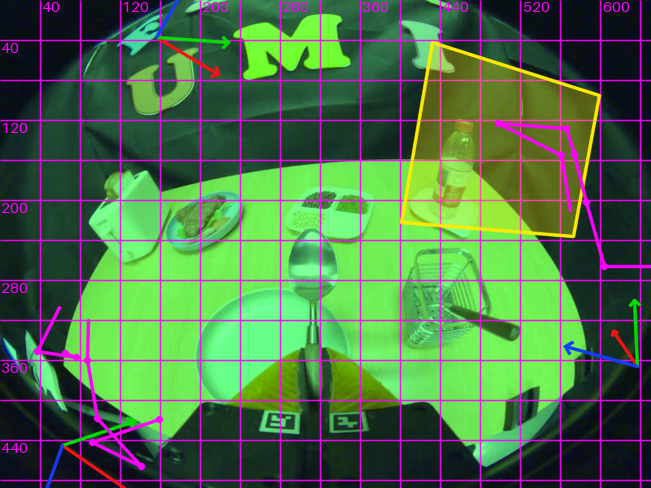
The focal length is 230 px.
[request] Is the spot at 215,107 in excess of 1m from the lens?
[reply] no
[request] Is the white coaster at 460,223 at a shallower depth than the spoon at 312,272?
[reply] no
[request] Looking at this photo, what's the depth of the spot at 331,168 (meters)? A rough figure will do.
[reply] roughly 0.63m
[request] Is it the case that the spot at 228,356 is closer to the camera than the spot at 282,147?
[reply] yes
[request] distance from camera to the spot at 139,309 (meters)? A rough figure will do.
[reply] roughly 0.32m
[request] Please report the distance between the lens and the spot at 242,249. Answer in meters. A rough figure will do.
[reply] roughly 0.42m
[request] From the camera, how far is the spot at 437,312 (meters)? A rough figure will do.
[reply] roughly 0.27m
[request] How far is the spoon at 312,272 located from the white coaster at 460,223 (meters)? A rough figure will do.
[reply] roughly 0.39m
